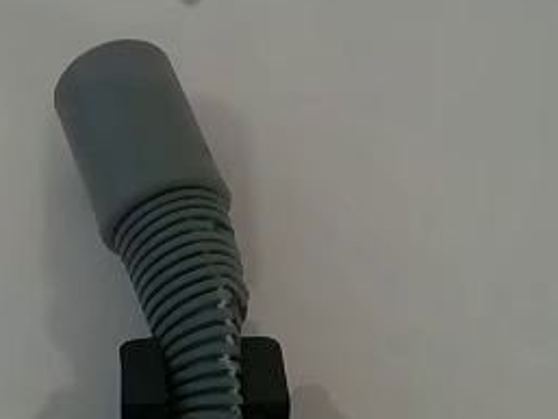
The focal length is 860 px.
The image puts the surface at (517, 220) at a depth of 20.5cm.
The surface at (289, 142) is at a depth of 21.5cm.
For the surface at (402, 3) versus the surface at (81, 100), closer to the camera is the surface at (81, 100).
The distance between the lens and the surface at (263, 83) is 22.2cm.
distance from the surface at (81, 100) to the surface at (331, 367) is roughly 7.8cm
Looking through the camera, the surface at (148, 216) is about 17.3cm away.
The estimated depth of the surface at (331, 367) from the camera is 18.2cm.
